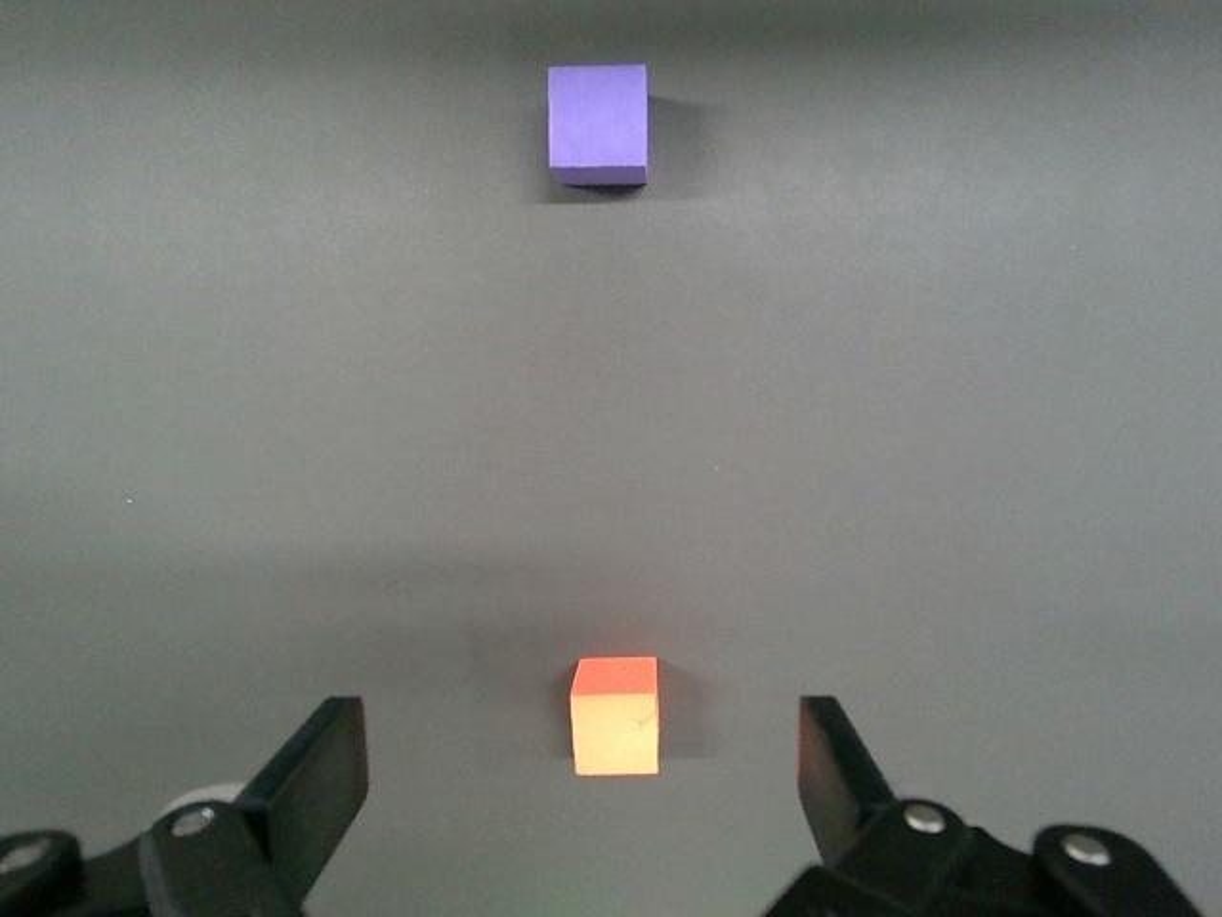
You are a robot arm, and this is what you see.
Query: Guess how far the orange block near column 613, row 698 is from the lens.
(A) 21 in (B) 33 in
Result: A
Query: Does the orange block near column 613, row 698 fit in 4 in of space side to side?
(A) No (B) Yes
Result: B
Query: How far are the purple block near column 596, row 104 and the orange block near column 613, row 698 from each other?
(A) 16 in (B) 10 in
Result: A
